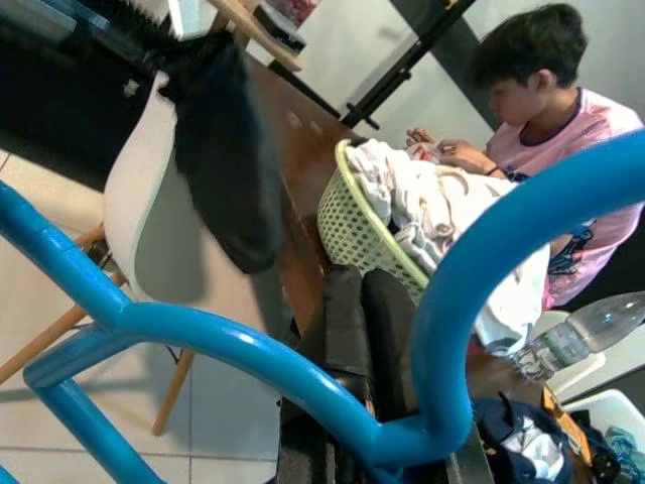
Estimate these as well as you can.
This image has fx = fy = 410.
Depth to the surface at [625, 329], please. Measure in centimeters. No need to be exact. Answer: 74cm
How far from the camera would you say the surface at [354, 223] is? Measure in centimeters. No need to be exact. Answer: 44cm
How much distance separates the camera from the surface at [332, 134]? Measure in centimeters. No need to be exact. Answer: 89cm
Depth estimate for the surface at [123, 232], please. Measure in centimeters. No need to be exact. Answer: 55cm
